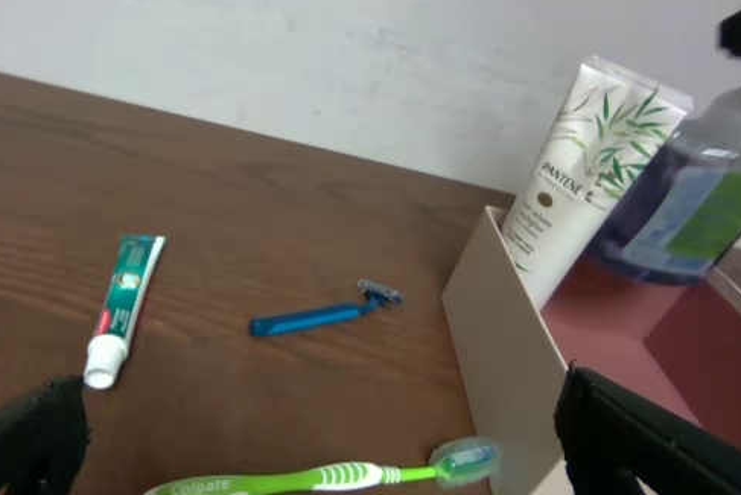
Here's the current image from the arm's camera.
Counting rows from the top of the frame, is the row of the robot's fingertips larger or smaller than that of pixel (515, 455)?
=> smaller
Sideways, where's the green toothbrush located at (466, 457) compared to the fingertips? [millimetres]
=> right by 85 mm
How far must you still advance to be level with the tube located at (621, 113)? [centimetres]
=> 20.8 cm
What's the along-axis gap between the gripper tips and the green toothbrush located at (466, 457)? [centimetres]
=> 11.5 cm
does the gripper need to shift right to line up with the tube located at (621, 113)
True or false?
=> true
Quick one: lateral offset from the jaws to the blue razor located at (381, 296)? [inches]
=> right by 2.1 in
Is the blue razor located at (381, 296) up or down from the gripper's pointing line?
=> down
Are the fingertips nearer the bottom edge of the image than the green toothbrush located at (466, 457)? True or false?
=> false
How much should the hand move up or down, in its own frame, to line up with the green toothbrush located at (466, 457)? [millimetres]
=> down by 163 mm
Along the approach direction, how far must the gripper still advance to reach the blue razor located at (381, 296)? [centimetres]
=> 25.6 cm
